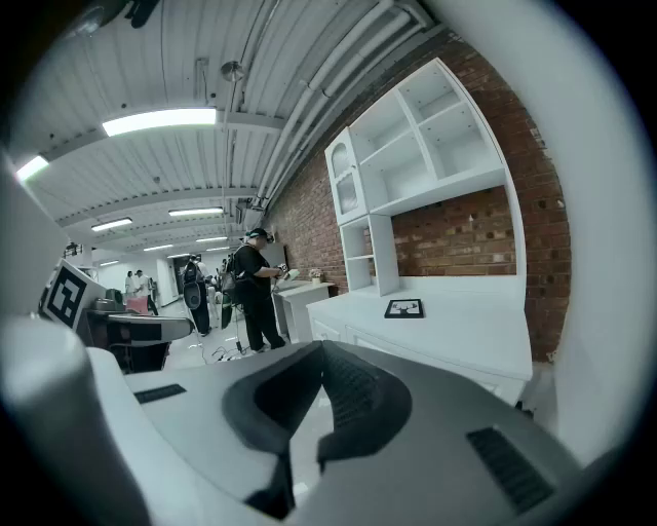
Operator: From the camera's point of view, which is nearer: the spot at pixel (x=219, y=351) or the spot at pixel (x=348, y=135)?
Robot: The spot at pixel (x=348, y=135).
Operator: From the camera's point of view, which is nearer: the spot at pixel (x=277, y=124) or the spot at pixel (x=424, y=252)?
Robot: The spot at pixel (x=424, y=252).
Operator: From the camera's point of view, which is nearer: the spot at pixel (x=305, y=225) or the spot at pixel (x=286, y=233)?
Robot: The spot at pixel (x=305, y=225).
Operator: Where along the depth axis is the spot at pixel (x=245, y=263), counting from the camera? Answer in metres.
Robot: Roughly 1.46 m.
